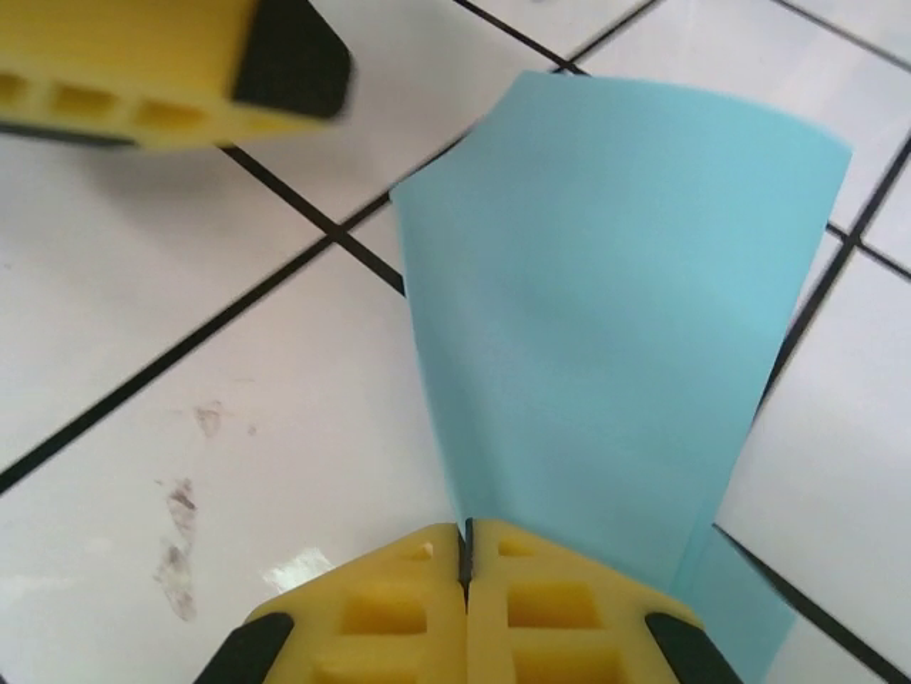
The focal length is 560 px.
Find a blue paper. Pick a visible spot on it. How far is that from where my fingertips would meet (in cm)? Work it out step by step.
Where the fingertips would meet: pixel (467, 555), depth ~ 9.3 cm
Blue paper: pixel (608, 248), depth ~ 14.1 cm
Forward = object depth - fingertip depth = 14.1 - 9.3 = 4.8 cm
Right of the fingertips ~ 3.7 cm
Down from the fingertips ~ -5.9 cm
Distance = sqrt(forward**2 + right**2 + down**2) = sqrt(4.8**2 + 3.7**2 + (-5.9)**2) = 8.5 cm
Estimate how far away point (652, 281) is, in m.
0.14
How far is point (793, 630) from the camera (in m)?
0.11
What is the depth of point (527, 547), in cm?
8.0
